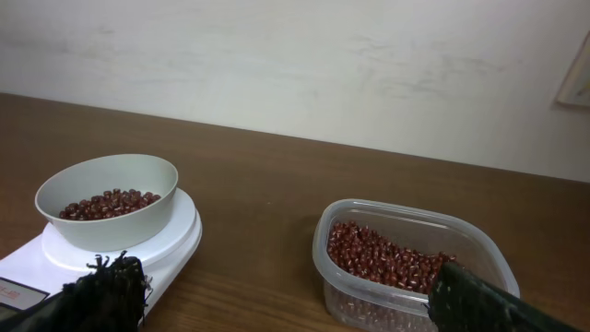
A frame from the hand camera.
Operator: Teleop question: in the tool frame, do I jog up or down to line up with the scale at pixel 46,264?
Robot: Down
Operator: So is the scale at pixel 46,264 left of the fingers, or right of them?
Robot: Left
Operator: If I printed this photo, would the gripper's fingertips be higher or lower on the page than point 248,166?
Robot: Lower
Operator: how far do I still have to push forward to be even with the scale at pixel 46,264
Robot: About 13.7 cm
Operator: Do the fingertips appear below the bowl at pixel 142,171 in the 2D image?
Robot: Yes
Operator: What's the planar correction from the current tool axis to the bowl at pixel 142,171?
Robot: Left by 17.3 cm / down by 7.7 cm
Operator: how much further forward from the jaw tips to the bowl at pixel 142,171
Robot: About 23.4 cm
